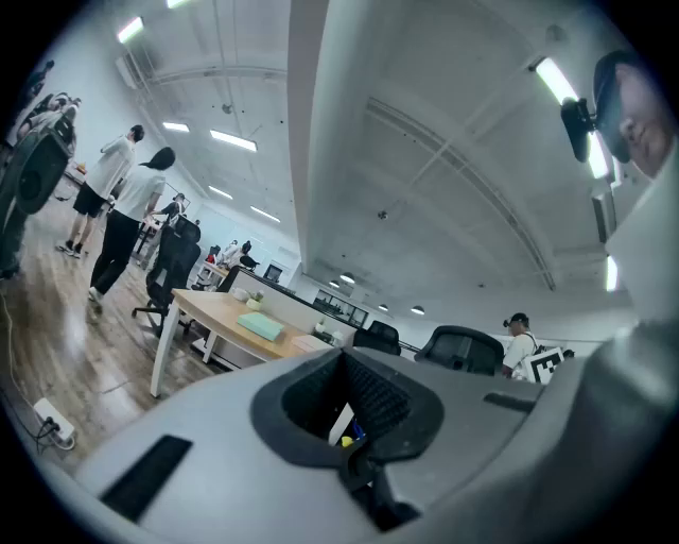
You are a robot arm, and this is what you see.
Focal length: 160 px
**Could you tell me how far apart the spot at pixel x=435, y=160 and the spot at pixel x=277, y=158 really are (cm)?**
320.0 cm

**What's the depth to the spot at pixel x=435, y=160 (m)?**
1.958 m

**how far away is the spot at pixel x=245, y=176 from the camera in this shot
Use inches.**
157.1 in

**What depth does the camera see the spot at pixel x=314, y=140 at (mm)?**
1186 mm

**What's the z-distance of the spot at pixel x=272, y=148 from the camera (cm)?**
280.6 cm

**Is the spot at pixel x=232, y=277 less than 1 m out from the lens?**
nope

